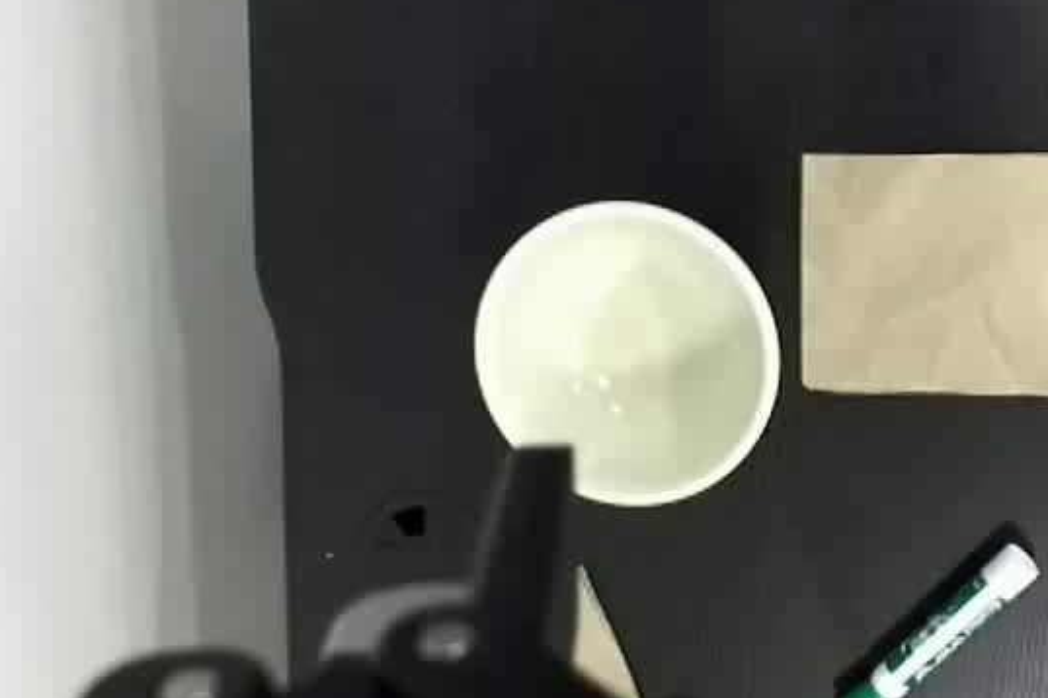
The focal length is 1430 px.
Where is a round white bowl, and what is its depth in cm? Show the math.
Pixel: (619, 316)
Endpoints: (504, 257), (753, 445)
Apparent span = √((753 − 504)² + (445 − 257)²) = 312 px
True span ≈ 12.8 cm
Depth = focal length × true span ÷ apparent span = 1430 × 12.8 ÷ 312 = 58.7 cm
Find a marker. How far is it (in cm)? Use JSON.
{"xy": [941, 638], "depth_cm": 65.7}
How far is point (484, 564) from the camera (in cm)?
12.9
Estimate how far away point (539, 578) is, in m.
0.128
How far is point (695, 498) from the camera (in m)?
0.668
